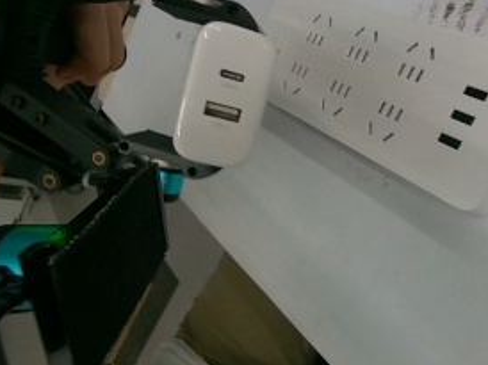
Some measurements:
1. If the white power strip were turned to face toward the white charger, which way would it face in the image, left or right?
left
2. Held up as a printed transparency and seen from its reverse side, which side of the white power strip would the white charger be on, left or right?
right
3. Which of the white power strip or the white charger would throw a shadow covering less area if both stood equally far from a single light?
the white charger
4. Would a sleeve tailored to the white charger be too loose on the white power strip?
no
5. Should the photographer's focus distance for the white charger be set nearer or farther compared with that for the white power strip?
nearer
